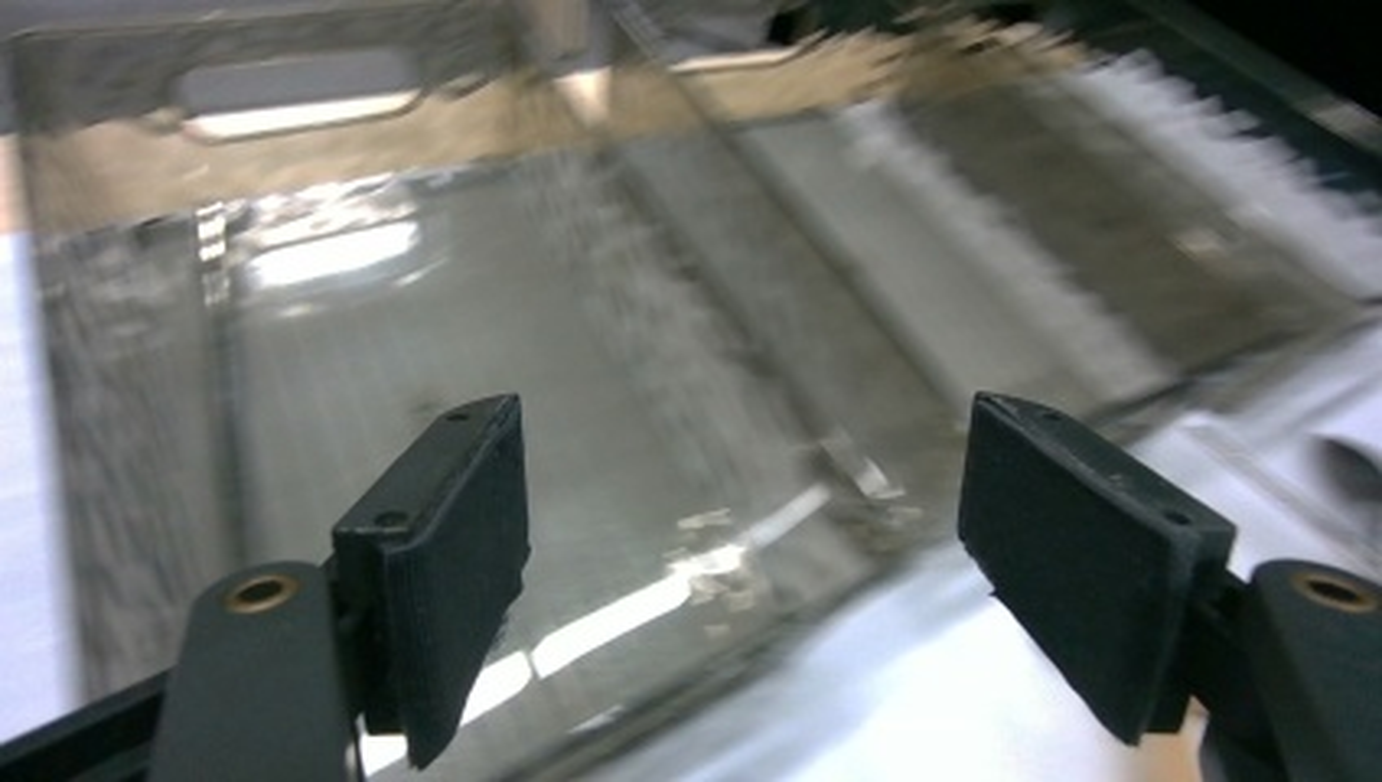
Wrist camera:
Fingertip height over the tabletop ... 0.122 m
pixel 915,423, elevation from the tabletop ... 0.060 m
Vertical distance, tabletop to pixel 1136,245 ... 0.060 m
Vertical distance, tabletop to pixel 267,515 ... 0.000 m
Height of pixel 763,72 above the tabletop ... 0.024 m
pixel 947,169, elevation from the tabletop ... 0.024 m
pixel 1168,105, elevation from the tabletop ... 0.036 m
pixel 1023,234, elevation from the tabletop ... 0.029 m
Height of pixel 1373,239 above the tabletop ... 0.040 m
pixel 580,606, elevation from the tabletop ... 0.000 m
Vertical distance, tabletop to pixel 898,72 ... 0.043 m
